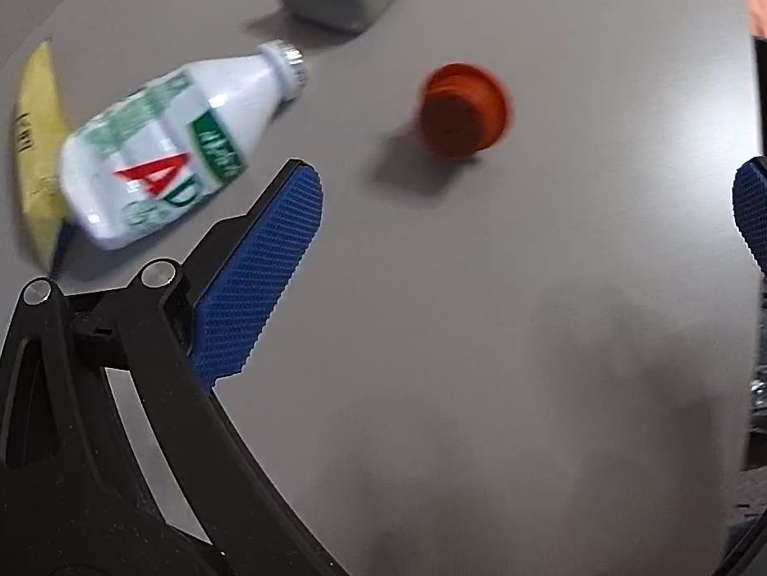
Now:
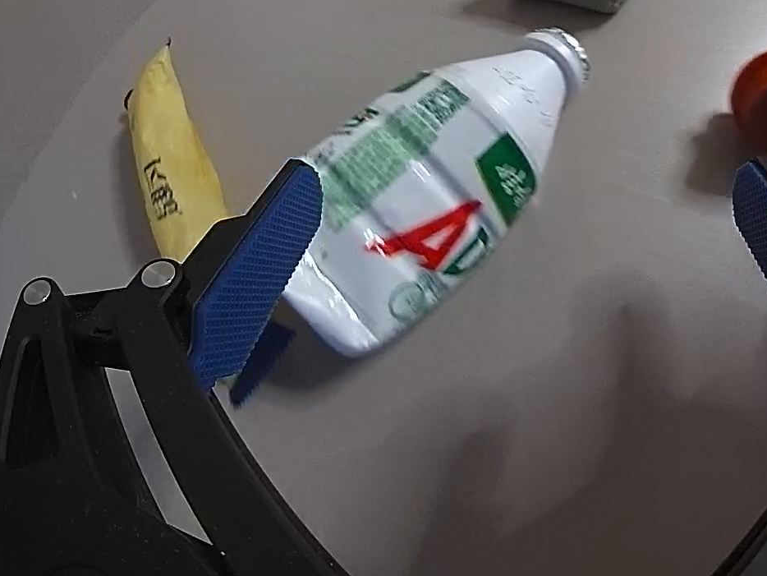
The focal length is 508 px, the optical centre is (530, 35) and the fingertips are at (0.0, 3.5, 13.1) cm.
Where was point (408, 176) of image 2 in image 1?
[146, 129]
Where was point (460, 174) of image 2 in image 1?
[179, 133]
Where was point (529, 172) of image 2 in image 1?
[227, 140]
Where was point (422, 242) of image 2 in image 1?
[148, 175]
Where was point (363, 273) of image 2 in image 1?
[111, 190]
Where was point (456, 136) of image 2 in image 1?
[180, 107]
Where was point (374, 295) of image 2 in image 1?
[115, 206]
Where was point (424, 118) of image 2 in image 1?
[164, 93]
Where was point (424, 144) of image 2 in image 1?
[160, 110]
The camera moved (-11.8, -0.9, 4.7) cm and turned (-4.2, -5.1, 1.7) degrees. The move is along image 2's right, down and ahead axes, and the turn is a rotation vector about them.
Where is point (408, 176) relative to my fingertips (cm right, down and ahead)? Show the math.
In image 1: (146, 129)
Lens distortion: too large to triangulate
Depth by eye ≈ 14.8 cm
Right of the camera ≈ -3.7 cm
Down from the camera ≈ 4.3 cm
Offset = (right, down, depth) − fingertips = (-3.7, 4.3, 14.8) − (0.0, 3.5, 13.1) = (-3.7, 0.8, 1.7) cm
Would the fingertips close on that exact spot? no
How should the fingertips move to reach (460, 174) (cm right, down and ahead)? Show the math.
In image 1: (179, 133)
Lens distortion: too large to triangulate
Depth by eye ≈ 15.4 cm
Right of the camera = (x − centre x) × depth / focal length = (460 − 530) × 15.4 / 508 = -2.1 cm
Down from the camera = (y − centre y) × depth / focal length = (174 − 35) × 15.4 / 508 = 4.2 cm
Offset = (right, down, depth) − fingertips = (-2.1, 4.2, 15.4) − (0.0, 3.5, 13.1) = (-2.1, 0.7, 2.3) cm
Would the fingertips close on that exact spot? no
